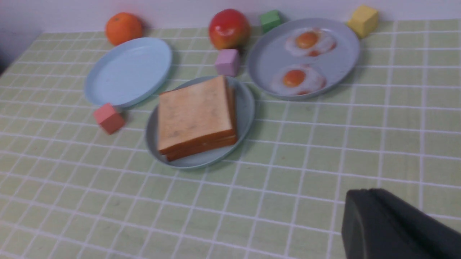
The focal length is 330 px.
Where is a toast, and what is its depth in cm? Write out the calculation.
Pixel: (196, 121)
Edges: (158, 125), (229, 105)
Span in pixels = √((229 − 158)² + (125 − 105)²) = 74 px
Physical span ≈ 11.7 cm
Depth = focal length × physical span / span in pixels = 330 × 11.7 / 74 = 52.2 cm
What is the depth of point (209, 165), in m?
0.499
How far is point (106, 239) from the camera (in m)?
0.471
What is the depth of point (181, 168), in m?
0.486
